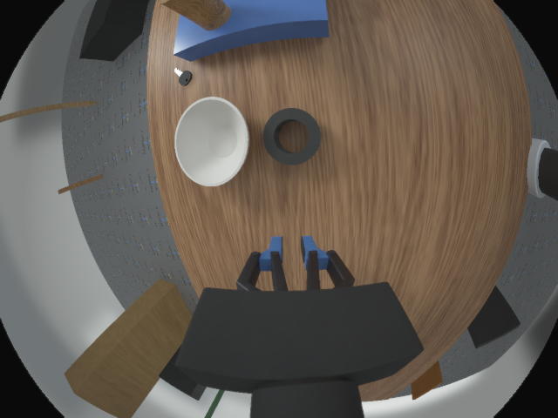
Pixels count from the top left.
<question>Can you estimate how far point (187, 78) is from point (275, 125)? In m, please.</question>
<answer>0.14 m.</answer>
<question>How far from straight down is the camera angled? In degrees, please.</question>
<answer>26 degrees.</answer>
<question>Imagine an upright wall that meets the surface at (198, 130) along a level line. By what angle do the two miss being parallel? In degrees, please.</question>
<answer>47 degrees.</answer>
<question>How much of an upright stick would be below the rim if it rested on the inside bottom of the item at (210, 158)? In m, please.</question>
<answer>0.03 m.</answer>
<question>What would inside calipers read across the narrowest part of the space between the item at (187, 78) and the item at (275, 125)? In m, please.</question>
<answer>0.13 m.</answer>
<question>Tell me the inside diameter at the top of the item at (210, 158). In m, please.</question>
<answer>0.09 m.</answer>
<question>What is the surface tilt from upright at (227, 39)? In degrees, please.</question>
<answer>1 degree.</answer>
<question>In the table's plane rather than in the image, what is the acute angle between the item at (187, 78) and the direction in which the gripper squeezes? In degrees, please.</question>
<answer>47 degrees.</answer>
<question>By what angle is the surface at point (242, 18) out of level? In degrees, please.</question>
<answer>0 degrees.</answer>
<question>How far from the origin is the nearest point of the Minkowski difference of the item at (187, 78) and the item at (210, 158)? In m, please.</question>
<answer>0.06 m.</answer>
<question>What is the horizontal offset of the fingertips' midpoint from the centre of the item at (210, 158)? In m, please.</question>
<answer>0.13 m.</answer>
